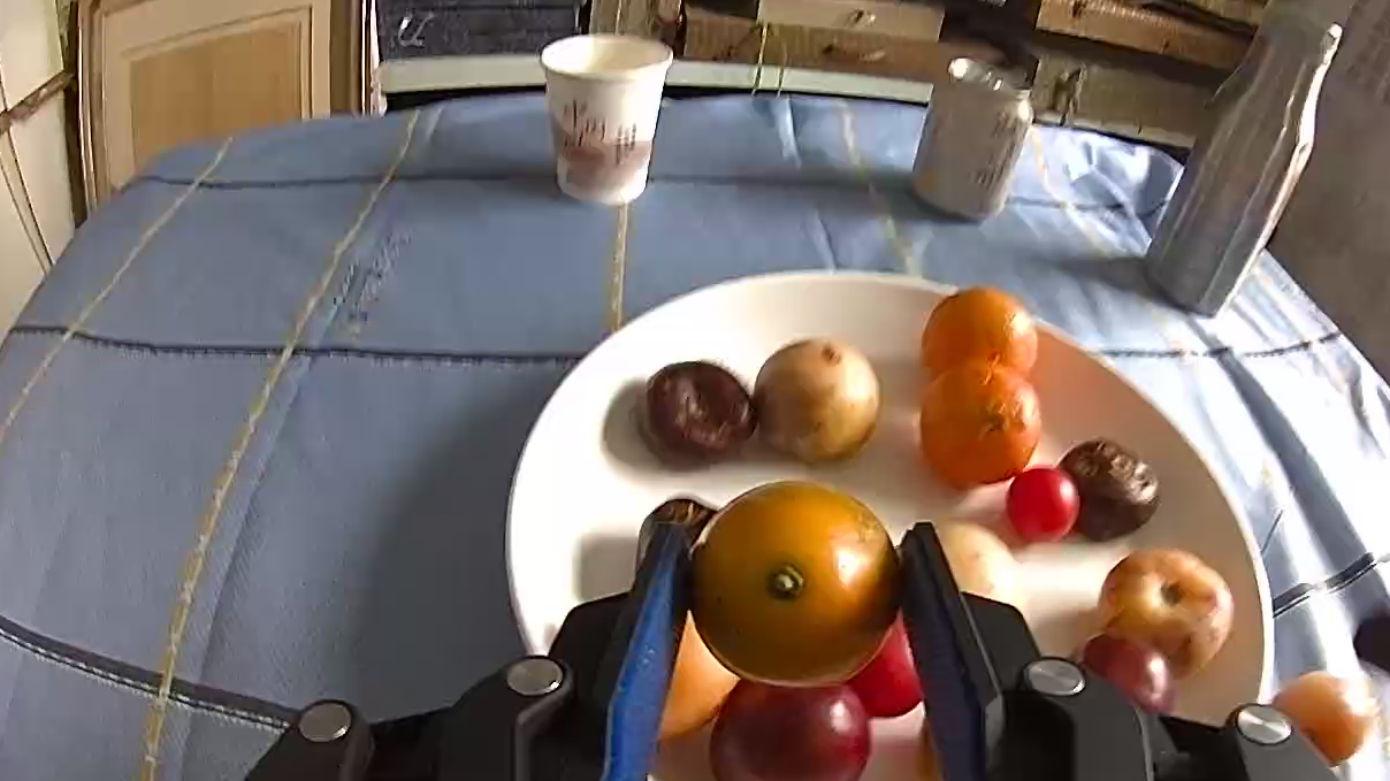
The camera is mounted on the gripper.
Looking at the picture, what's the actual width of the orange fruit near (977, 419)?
Just about 0.044 meters.
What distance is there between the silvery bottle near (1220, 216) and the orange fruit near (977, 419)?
Around 0.272 meters.
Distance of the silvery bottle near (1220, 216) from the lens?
Depth: 0.379 meters.
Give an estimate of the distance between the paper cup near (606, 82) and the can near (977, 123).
Roughly 0.217 meters.
